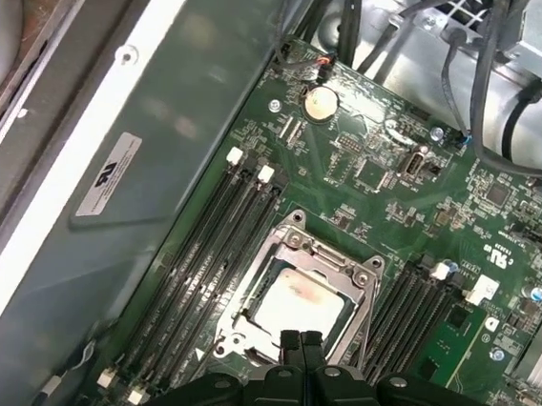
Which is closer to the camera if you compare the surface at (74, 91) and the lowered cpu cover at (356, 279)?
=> The surface at (74, 91).
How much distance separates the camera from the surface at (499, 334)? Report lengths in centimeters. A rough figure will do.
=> 23 cm.
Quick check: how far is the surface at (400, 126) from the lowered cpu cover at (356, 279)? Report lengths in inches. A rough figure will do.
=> 4 in.
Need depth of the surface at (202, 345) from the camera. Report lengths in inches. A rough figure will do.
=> 9 in.
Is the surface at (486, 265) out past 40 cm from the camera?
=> No.
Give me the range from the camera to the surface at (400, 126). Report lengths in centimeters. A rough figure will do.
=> 23 cm.
